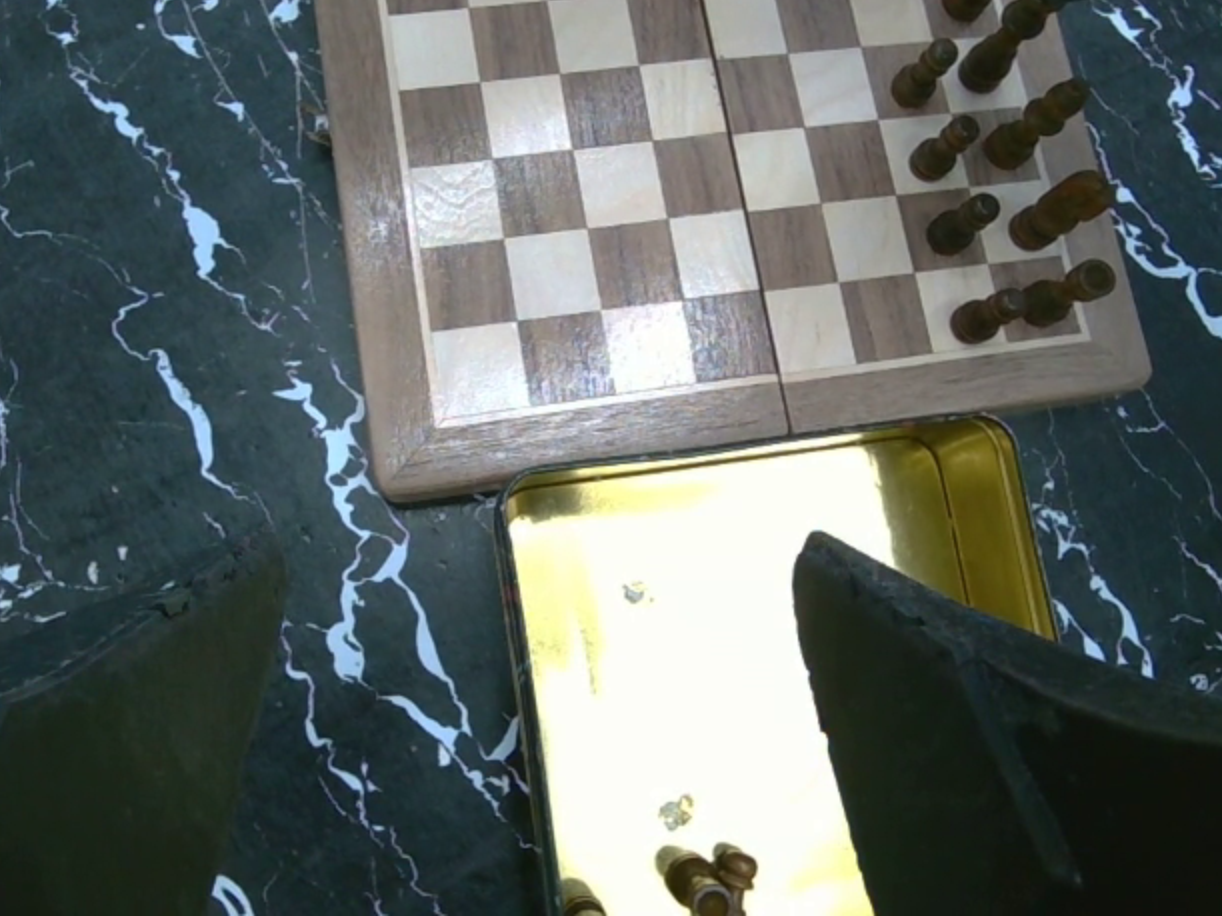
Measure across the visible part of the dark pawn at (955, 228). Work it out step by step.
Real span ~ 2.6 cm
Opposite edges: (934, 250), (989, 195)
Span in the image = sqrt((989 - 934)**2 + (250 - 195)**2) = 78 px
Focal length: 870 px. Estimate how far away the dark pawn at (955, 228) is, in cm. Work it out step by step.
Depth = focal length * real span / span in the image = 870 * 2.6 / 78 = 29.0 cm
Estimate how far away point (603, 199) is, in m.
0.310
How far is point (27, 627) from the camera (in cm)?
29.4
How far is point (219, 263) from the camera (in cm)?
32.1
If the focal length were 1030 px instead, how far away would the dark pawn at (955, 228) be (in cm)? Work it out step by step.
Depth = focal length * real span / span in the image = 1030 * 2.6 / 78 = 34.3 cm
